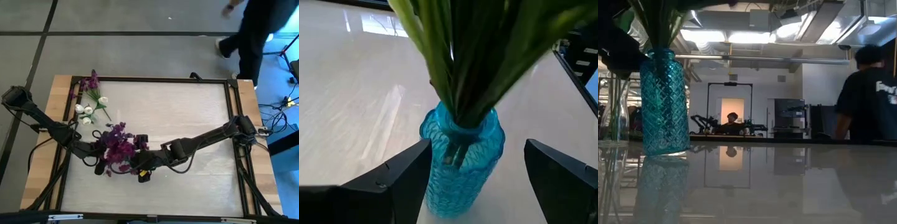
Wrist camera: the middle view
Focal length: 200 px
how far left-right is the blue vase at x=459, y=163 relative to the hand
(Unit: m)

left 0.01 meters

